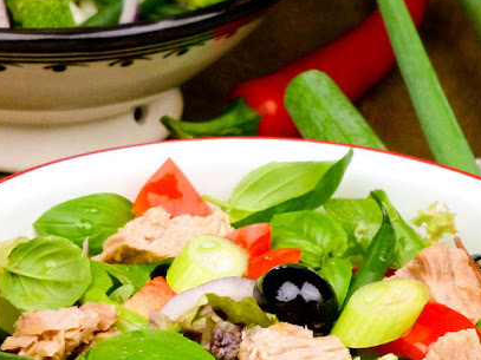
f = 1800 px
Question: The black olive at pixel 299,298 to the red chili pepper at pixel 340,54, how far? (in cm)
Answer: roughly 25.8 centimeters

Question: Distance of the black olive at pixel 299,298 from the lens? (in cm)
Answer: roughly 45.5 centimeters

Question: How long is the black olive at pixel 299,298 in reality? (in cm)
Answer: roughly 2.1 centimeters

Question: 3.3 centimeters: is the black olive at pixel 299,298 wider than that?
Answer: no

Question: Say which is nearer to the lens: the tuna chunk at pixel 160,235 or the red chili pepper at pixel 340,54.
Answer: the tuna chunk

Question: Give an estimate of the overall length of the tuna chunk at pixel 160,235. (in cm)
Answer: roughly 3.8 centimeters

